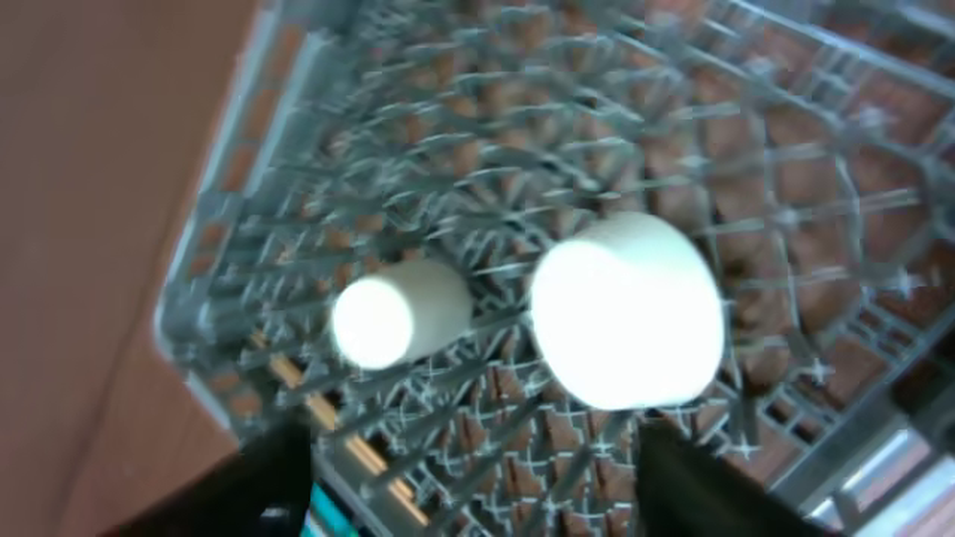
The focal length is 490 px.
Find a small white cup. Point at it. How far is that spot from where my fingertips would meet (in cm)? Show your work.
Where the fingertips would meet: at (472, 444), depth: about 9.5 cm
Small white cup: at (403, 308), depth: about 30.6 cm
Forward = object depth - fingertip depth = 30.6 - 9.5 = 21.1 cm
Right of the fingertips: about -4.4 cm
Down from the fingertips: about -0.9 cm
Total distance = sqrt(forward^2 + right^2 + down^2) = sqrt(21.1^2 + (-4.4)^2 + (-0.9)^2) = 21.6 cm
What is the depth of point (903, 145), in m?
0.27
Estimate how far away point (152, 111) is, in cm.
50.3
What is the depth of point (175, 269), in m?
0.44
